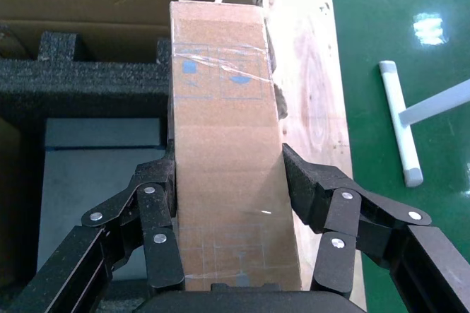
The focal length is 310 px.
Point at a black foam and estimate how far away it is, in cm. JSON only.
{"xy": [54, 86], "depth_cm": 35.4}
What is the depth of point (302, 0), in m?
1.180
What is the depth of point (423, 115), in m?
1.154
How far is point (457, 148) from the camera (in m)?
1.315
